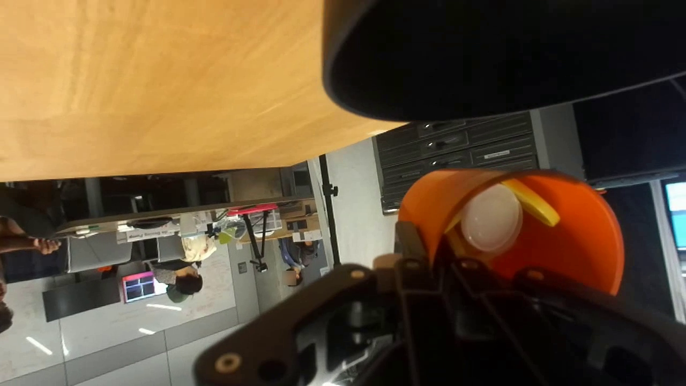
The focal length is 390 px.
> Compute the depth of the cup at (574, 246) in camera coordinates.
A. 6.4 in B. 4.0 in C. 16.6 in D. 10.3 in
A
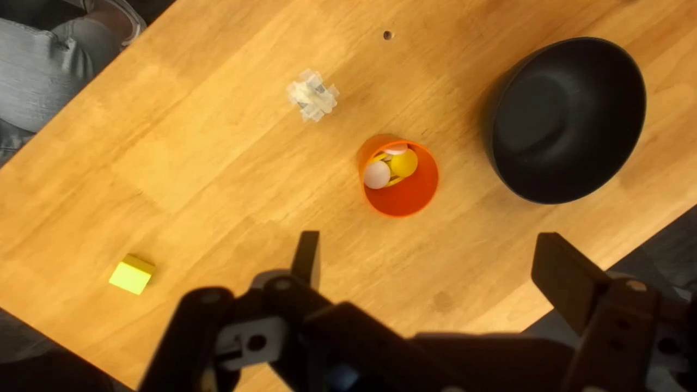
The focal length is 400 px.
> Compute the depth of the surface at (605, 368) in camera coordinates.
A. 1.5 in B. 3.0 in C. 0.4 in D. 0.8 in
B
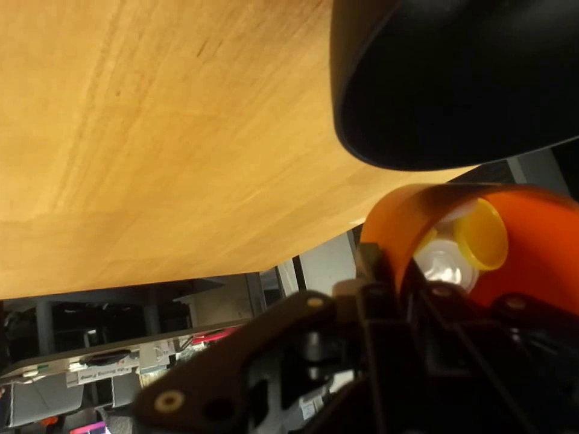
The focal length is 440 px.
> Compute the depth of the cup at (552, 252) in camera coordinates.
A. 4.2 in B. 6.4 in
B
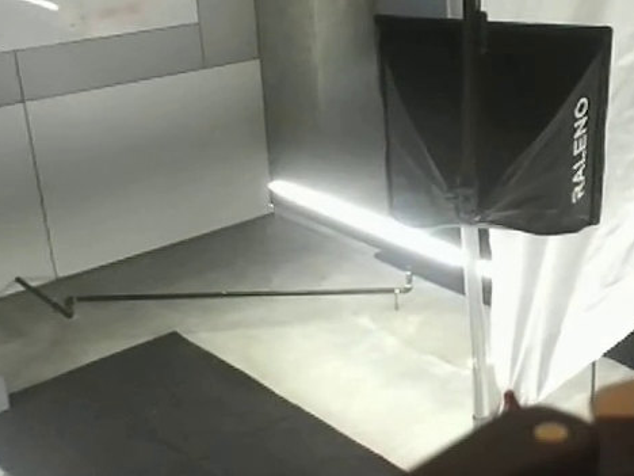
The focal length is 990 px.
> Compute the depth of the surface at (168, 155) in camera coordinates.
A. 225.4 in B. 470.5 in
A
